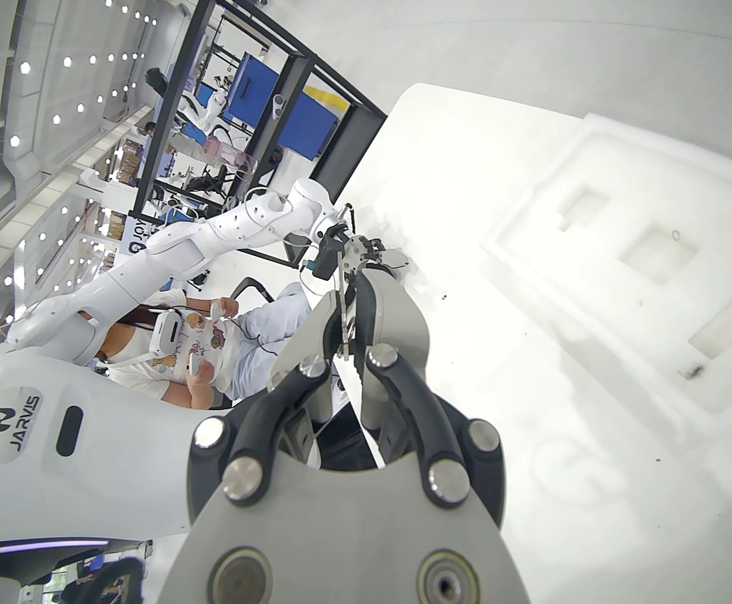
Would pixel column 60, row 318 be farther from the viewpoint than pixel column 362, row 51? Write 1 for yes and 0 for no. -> 0
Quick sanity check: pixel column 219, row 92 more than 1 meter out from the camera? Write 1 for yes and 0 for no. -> 1
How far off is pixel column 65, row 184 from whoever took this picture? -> It's about 3.931 meters away.
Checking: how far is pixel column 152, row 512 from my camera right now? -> The depth is 0.384 meters.
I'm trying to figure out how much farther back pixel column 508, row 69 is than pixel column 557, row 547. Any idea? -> Close to 0.853 meters.
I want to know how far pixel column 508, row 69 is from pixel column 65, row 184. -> That's roughly 5.981 meters.
